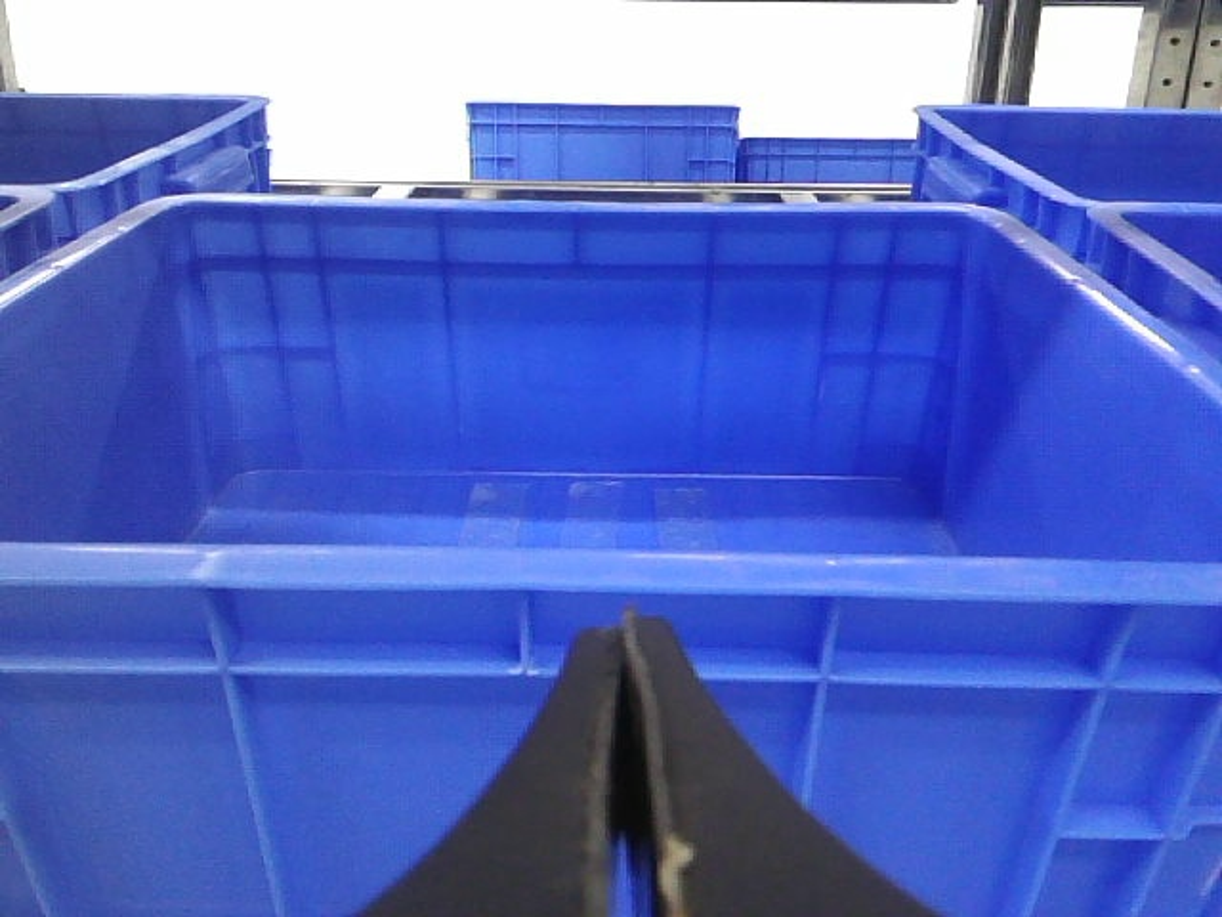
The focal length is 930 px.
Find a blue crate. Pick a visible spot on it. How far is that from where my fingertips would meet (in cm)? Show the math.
Where the fingertips would meet: at (623, 693), depth: about 11.7 cm
Blue crate: at (520, 142), depth: about 135.9 cm
Forward = object depth - fingertip depth = 135.9 - 11.7 = 124.2 cm
Right of the fingertips: about -14.3 cm
Down from the fingertips: about -46.1 cm
Straight-line distance = sqrt(forward^2 + right^2 + down^2) = sqrt(124.2^2 + (-14.3)^2 + (-46.1)^2) = 133.2 cm
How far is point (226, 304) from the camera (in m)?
0.49
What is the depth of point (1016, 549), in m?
0.41
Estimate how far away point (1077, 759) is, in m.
0.22
